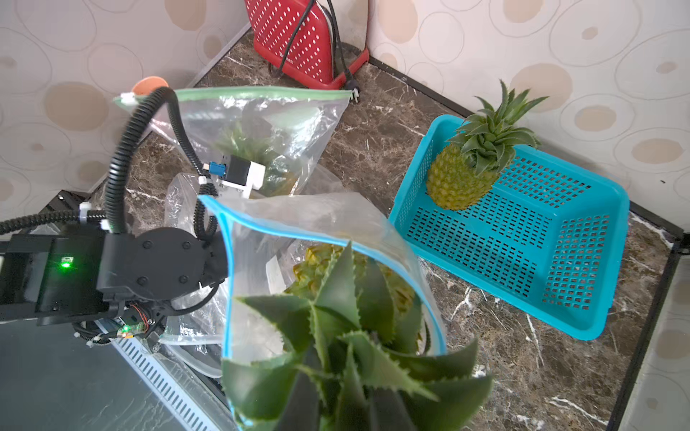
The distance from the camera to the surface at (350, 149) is 23 inches.
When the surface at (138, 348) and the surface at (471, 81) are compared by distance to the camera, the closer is the surface at (138, 348).
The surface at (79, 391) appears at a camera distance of 19 inches.
